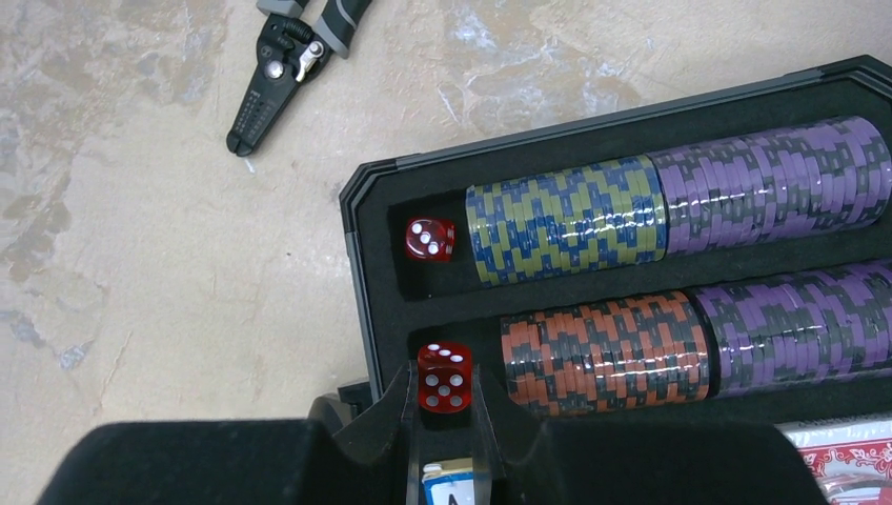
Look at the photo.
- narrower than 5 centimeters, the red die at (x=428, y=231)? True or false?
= True
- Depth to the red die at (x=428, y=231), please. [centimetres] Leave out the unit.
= 18.7
